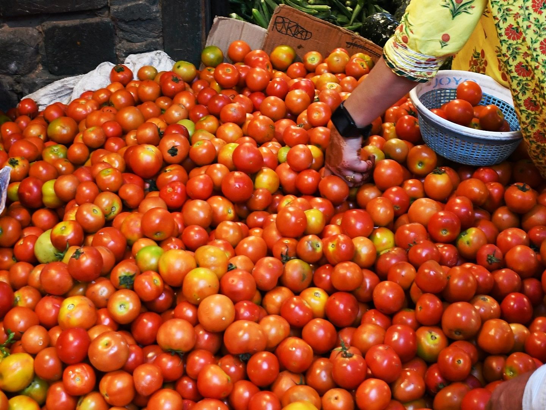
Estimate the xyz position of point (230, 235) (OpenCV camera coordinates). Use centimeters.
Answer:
(-20, 14, 262)

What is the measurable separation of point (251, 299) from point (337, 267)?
1.31 feet

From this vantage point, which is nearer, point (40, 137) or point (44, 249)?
point (44, 249)

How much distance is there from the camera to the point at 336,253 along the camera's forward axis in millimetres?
2428

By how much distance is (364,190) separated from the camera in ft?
9.44

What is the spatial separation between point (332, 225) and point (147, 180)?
1.08 m

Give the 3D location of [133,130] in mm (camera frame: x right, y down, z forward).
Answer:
(-851, -454, 3334)

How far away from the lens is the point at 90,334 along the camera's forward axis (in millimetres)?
2177

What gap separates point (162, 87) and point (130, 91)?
0.23 metres

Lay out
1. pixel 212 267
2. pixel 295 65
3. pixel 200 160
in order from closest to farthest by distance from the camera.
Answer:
pixel 212 267 → pixel 200 160 → pixel 295 65

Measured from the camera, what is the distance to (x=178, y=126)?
318 centimetres

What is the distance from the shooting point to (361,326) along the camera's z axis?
88.7 inches

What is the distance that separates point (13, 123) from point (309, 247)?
2.16m

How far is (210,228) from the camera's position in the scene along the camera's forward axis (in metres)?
2.83

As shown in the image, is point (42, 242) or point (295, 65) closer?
point (42, 242)

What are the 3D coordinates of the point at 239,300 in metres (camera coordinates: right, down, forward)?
(-0.14, 0.40, 2.30)

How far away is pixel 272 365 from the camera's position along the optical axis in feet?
6.81

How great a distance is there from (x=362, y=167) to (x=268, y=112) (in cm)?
91

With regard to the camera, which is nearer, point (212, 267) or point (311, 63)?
point (212, 267)

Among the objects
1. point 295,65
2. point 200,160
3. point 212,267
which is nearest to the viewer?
point 212,267

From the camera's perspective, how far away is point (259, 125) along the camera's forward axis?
10.5ft

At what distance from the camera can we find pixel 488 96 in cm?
319

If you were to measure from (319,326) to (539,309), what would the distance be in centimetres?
100
